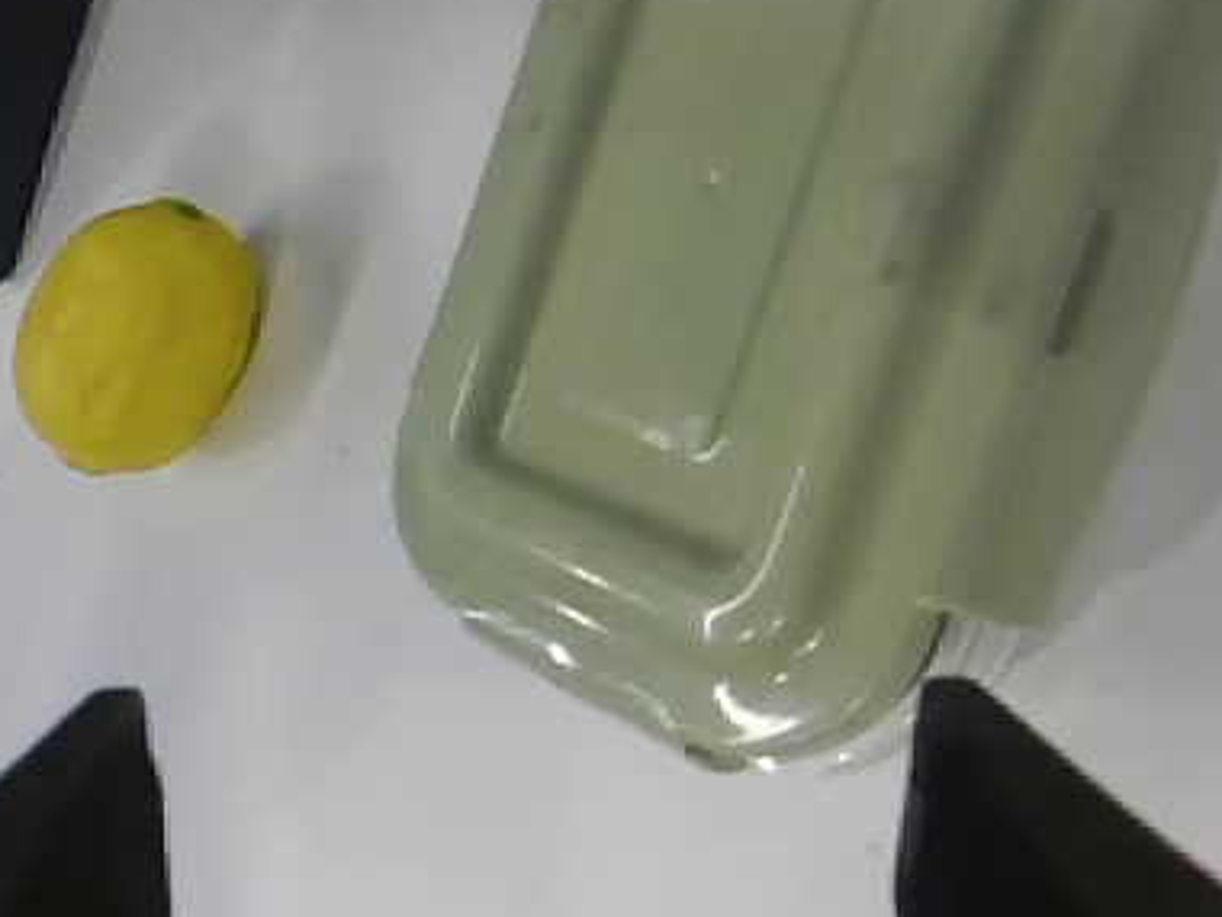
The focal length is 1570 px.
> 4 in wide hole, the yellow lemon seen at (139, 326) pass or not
Yep.
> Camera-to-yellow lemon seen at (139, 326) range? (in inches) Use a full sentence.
The z-distance from the camera to the yellow lemon seen at (139, 326) is 14 in.
